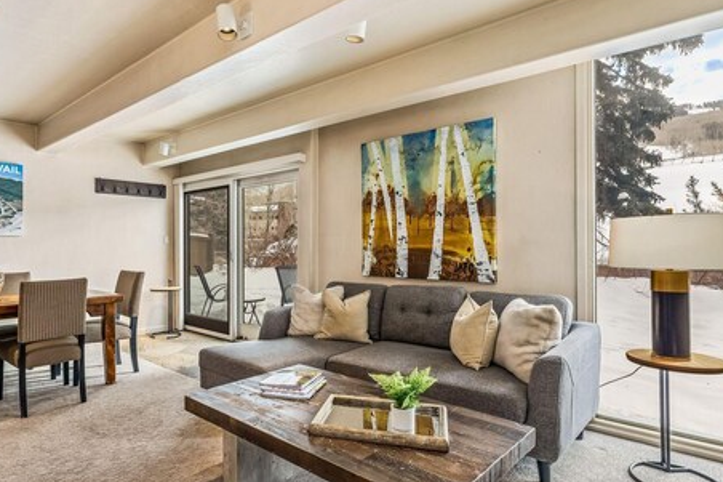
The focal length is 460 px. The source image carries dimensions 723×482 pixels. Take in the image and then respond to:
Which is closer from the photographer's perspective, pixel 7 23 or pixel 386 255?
pixel 7 23

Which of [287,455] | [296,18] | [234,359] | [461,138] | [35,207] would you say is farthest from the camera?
[35,207]

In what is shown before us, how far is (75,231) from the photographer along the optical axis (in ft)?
17.0

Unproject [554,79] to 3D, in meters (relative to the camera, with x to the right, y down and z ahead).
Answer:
(1.24, -1.06, 3.19)

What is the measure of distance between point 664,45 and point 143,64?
3418mm

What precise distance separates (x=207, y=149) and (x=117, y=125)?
1119 millimetres

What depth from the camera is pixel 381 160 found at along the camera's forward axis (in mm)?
4018

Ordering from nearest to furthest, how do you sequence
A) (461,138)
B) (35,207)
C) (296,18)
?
(296,18) < (461,138) < (35,207)

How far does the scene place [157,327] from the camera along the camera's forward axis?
5.95 meters

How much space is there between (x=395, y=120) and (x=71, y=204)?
4002 millimetres

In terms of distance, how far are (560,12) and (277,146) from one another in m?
3.04

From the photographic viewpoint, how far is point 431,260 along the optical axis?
3.72m

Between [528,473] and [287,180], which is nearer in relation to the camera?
[528,473]

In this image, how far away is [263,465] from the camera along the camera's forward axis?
2.13 metres

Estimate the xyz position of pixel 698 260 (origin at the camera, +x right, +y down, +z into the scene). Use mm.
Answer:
(1480, 88, 2226)

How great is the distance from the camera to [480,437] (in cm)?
178

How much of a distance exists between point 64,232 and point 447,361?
468 cm

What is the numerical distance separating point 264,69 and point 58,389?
305 cm

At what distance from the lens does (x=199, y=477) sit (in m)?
2.24

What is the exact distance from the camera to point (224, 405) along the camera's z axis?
1978 millimetres

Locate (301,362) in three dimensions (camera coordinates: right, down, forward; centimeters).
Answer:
(-41, 81, 299)

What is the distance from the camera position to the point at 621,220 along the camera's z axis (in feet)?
8.09

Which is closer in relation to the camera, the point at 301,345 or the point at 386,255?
the point at 301,345
